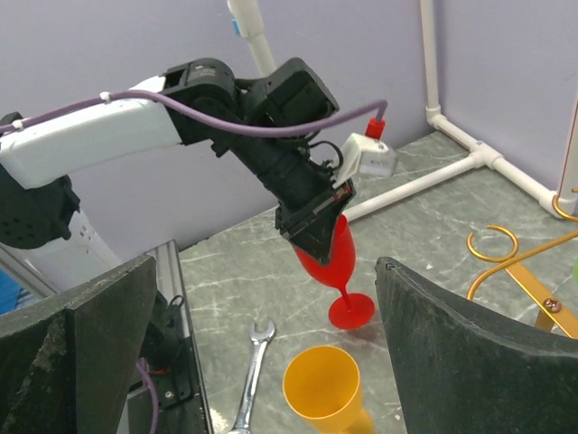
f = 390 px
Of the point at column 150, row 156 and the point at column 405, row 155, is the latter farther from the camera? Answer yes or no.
Yes.
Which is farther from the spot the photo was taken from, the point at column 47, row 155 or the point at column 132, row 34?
Looks like the point at column 132, row 34.
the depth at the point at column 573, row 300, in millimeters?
I'd say 581 mm.
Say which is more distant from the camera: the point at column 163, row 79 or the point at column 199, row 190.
The point at column 199, row 190 is more distant.
